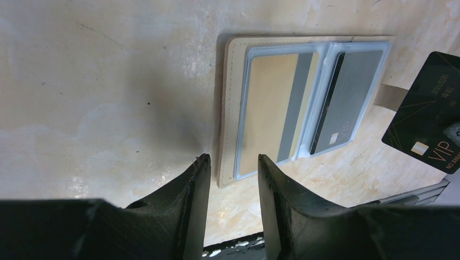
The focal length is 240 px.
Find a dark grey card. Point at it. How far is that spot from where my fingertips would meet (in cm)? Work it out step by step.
Where the fingertips would meet: pixel (233, 160), depth ≈ 14.9 cm
Dark grey card: pixel (357, 65), depth ≈ 17.4 cm
Ahead = object depth - fingertip depth = 17.4 - 14.9 = 2.5 cm
Right of the fingertips ≈ 9.2 cm
Down from the fingertips ≈ -6.8 cm
Total distance = √(ahead² + right² + down²) = √(2.5² + 9.2² + (-6.8)²) = 11.7 cm
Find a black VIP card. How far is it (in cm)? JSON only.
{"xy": [422, 134], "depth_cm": 18.1}
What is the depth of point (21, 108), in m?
0.095
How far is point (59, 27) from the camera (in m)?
0.089
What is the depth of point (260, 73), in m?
0.142
